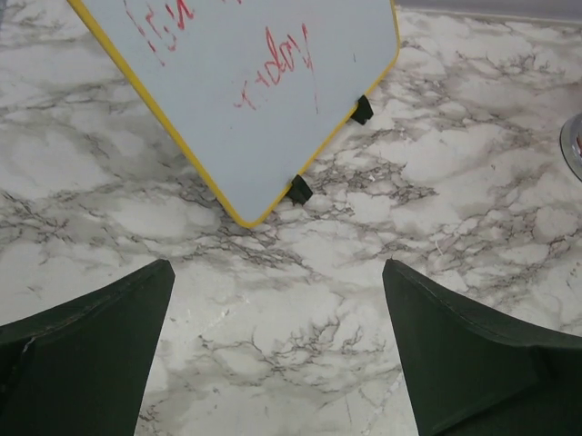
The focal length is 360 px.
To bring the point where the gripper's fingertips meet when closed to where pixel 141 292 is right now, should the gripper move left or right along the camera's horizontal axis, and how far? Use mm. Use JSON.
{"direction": "left", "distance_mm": 44}

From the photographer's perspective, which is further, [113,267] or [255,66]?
[113,267]

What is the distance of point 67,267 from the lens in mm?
364

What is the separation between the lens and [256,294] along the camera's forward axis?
386 millimetres

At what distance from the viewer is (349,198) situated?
44.4cm

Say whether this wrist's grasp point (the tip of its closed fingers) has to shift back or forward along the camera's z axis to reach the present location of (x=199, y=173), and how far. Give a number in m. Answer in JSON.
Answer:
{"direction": "forward", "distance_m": 0.168}

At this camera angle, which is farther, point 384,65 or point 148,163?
point 384,65

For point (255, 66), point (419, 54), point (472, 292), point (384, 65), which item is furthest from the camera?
point (419, 54)

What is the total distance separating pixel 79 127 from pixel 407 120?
42.4cm

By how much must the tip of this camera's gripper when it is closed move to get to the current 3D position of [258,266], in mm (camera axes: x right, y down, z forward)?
(-32, 30, 247)

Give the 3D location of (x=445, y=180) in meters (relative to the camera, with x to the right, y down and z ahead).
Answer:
(0.203, -0.057, 0.477)

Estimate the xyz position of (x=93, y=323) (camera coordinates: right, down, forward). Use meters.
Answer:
(-0.051, 0.026, 0.090)

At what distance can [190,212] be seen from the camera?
1.327ft

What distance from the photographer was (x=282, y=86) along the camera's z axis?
360 millimetres

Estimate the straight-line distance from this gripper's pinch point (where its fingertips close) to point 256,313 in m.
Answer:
0.24

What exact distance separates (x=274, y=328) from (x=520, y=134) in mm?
460

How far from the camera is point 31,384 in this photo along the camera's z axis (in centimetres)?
6.9

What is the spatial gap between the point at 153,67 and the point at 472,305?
265 millimetres

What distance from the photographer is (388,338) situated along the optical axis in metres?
0.39

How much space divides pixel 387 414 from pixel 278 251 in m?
0.21

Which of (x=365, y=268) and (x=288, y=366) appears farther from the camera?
(x=365, y=268)

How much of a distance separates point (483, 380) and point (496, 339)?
1.0 centimetres

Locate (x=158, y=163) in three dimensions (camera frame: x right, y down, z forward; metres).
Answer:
(-0.159, -0.070, 0.418)

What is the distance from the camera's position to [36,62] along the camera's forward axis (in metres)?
0.44

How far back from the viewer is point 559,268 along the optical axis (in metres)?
0.46

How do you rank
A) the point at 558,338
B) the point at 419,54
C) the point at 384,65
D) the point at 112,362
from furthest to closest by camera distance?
the point at 419,54 → the point at 384,65 → the point at 112,362 → the point at 558,338

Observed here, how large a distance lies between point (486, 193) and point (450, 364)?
1.502ft
